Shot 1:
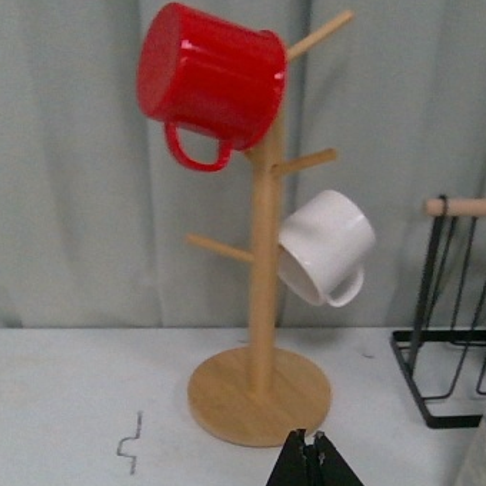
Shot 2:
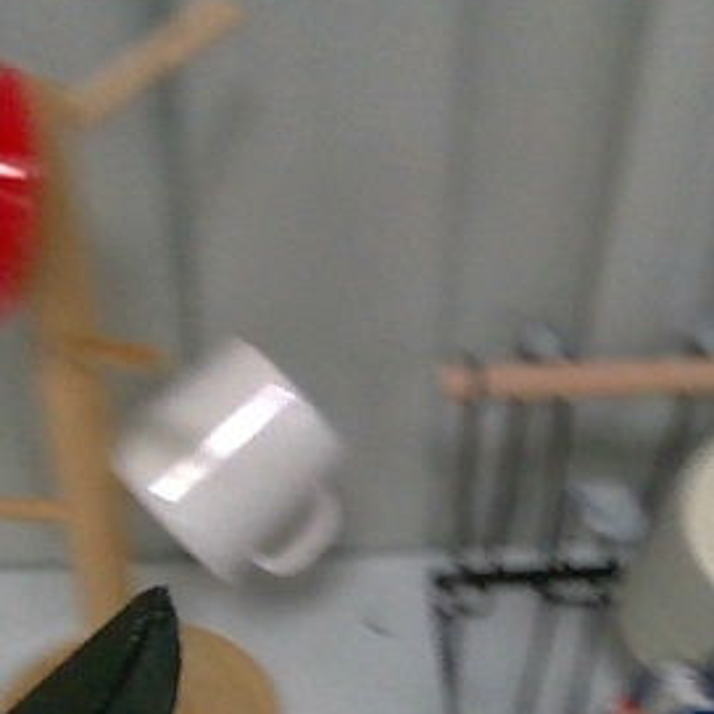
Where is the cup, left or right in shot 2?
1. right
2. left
2
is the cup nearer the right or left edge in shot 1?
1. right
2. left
1
